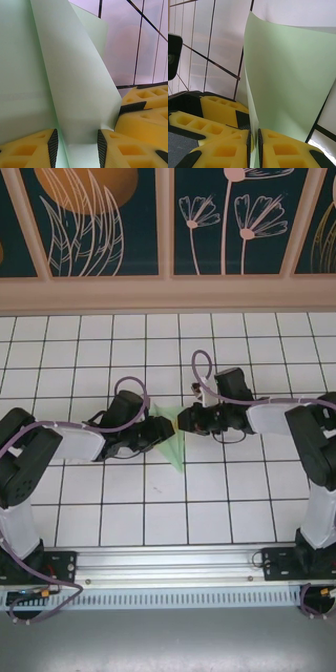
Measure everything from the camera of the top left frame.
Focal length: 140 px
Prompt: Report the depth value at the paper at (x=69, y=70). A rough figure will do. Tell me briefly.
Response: Along the camera's viewing axis, the paper at (x=69, y=70) is 8 centimetres out.

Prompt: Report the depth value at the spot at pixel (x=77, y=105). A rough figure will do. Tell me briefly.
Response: Along the camera's viewing axis, the spot at pixel (x=77, y=105) is 9 centimetres out.

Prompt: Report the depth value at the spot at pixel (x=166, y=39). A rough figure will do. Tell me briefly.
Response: Along the camera's viewing axis, the spot at pixel (x=166, y=39) is 32 centimetres out.

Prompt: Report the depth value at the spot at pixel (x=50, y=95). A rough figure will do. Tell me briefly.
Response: Along the camera's viewing axis, the spot at pixel (x=50, y=95) is 9 centimetres out.

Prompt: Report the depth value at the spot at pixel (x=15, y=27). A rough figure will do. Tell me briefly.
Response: Along the camera's viewing axis, the spot at pixel (x=15, y=27) is 7 centimetres out.

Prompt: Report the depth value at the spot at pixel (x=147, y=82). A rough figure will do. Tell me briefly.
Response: Along the camera's viewing axis, the spot at pixel (x=147, y=82) is 25 centimetres out.

